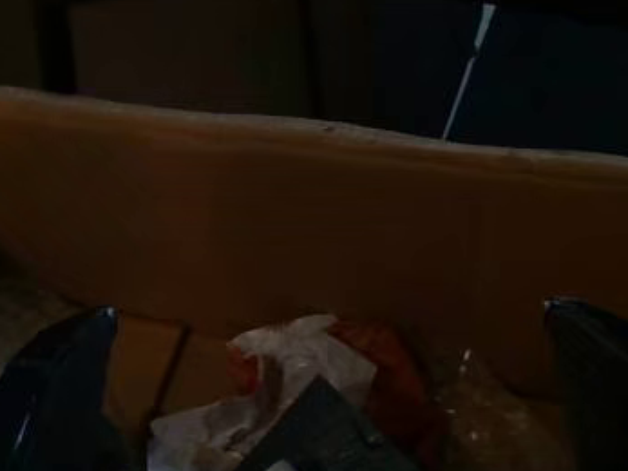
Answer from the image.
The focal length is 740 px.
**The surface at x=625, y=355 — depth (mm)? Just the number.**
88

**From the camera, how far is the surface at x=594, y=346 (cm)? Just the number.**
9.5

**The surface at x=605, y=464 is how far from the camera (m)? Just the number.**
0.091

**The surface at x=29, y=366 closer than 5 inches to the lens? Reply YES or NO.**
YES

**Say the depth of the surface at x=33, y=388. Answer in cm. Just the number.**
8.1

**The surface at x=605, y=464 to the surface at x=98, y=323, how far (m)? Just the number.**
0.070

